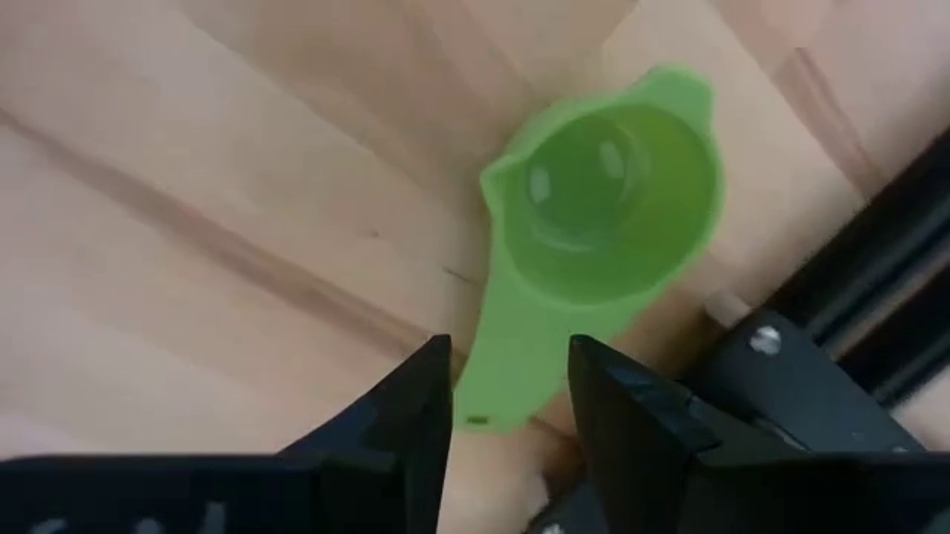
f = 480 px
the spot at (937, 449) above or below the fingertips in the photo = below
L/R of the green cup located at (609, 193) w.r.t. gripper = right
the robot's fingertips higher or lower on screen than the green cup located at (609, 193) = lower
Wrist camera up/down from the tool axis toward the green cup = up
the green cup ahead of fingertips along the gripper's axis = 5 centimetres
